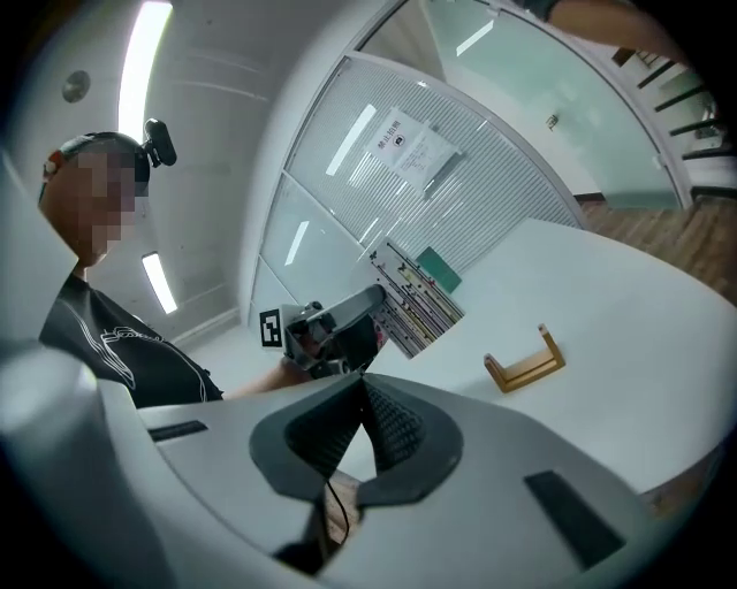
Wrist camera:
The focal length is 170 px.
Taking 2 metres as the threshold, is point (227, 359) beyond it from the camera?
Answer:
yep
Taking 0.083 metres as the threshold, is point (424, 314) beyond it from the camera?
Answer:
yep
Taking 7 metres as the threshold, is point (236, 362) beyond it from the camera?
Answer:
nope
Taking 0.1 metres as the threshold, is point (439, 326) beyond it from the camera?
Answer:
yep
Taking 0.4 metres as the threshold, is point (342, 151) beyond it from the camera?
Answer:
yep
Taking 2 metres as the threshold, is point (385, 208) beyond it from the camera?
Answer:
nope
